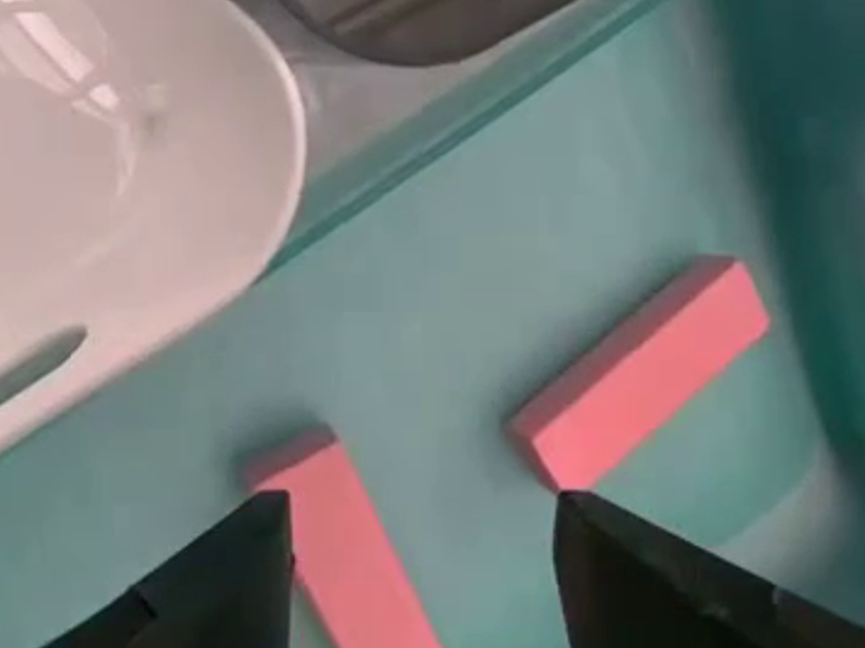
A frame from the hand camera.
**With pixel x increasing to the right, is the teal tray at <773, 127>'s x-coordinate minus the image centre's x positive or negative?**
positive

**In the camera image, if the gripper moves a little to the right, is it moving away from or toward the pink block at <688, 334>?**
toward

